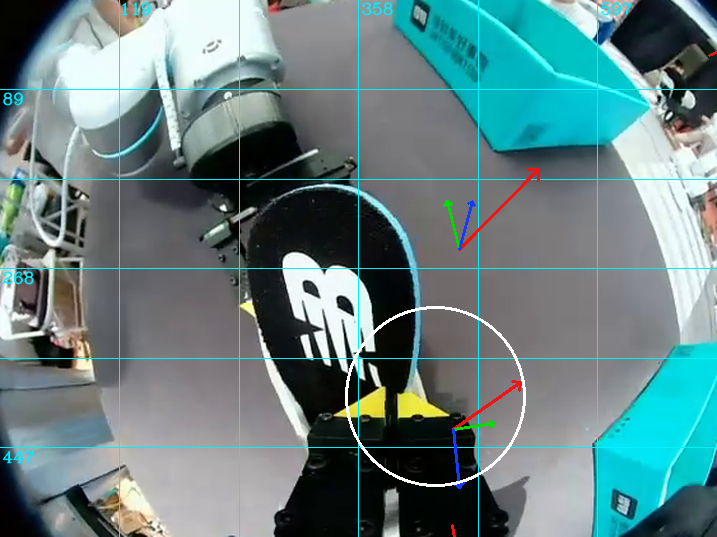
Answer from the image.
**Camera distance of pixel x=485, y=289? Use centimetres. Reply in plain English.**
It's roughly 24cm from the lens.

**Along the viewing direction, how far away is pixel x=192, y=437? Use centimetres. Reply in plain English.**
It's roughly 21cm from the lens.

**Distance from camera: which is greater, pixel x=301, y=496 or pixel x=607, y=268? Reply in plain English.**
The farther one is pixel x=607, y=268.

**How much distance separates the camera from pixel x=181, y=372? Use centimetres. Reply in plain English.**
About 23cm from the camera.

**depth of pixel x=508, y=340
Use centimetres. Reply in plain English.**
It's about 23cm away.

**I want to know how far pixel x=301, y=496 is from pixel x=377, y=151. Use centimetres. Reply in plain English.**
That's roughly 30cm.

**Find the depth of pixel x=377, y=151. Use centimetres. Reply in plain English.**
28cm or so.

